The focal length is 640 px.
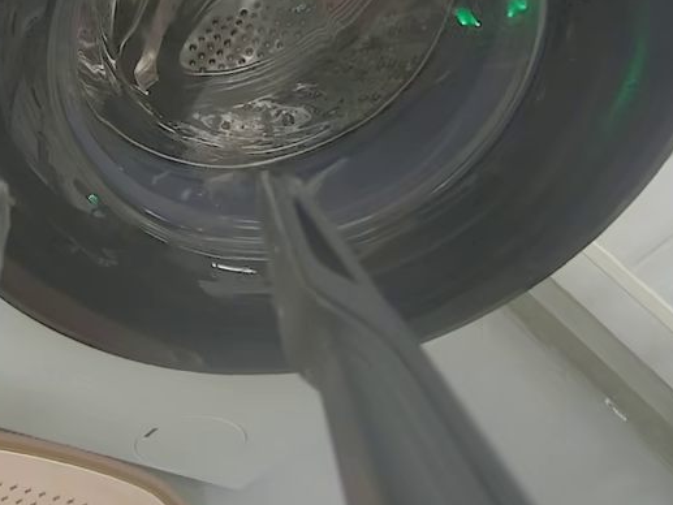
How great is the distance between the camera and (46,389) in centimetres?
57.3

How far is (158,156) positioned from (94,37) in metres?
0.116

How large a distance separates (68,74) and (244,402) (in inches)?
15.50

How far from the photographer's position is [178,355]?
50.7 cm

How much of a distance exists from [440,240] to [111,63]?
268mm

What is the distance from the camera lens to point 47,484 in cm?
50.6

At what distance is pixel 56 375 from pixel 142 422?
11.8 cm

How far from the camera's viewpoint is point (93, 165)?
415 mm

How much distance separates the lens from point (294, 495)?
2.787 feet

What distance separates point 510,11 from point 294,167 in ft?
0.611

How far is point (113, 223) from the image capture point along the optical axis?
43.6 cm

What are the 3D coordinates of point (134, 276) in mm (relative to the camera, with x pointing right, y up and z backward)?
(-145, -20, -460)

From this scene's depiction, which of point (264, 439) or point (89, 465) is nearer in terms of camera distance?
point (89, 465)

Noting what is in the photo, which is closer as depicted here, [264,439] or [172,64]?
[172,64]

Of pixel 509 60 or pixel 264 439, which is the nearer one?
pixel 509 60

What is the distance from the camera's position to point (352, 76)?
1.577 feet

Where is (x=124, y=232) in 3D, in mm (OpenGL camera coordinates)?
(-148, 12, -442)

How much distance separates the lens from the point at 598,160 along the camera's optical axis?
47.5 centimetres

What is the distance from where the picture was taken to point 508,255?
51.1 centimetres

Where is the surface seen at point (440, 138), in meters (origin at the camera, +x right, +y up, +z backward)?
(0.072, 0.082, -0.488)

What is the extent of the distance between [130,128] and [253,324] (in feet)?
0.585
